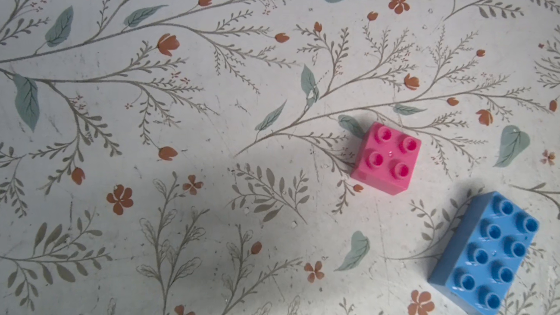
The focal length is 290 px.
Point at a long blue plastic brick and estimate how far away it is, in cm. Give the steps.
Position in the image: (486, 250)
Edges: (458, 304), (513, 203)
Span in pixels = √((513 - 458)² + (304 - 203)²) = 115 px
True span ≈ 6.4 cm
Depth = focal length · true span / span in pixels = 290 · 6.4 / 115 = 16.1 cm
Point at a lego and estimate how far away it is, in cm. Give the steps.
Position in the image: (388, 155)
Edges: (360, 149), (413, 169)
Span in pixels = √((413 - 360)² + (169 - 149)²) = 57 px
True span ≈ 3.3 cm
Depth = focal length · true span / span in pixels = 290 · 3.3 / 57 = 16.8 cm
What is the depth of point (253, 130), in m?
0.196
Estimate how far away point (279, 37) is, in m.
0.209
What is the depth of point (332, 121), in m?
0.199
